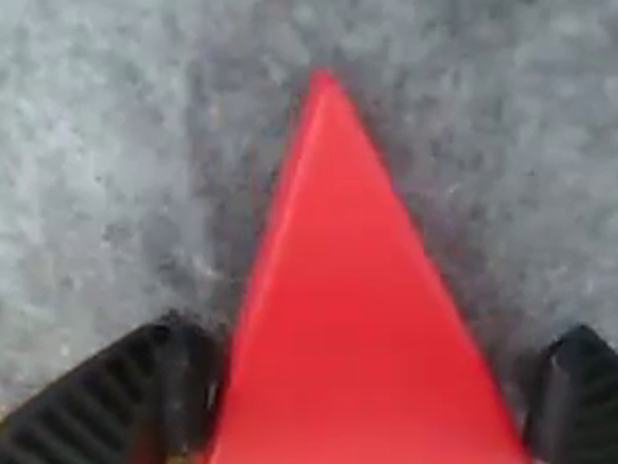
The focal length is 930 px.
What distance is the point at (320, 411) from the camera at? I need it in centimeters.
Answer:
11.5 cm.
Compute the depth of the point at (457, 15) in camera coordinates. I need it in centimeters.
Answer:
10.4 cm.
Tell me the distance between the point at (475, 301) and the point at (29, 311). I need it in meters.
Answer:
0.057 m.
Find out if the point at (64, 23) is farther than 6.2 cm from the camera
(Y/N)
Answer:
Y.
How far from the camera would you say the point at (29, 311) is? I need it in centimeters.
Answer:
11.8 cm.
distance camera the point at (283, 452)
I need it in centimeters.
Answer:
11.7 cm.
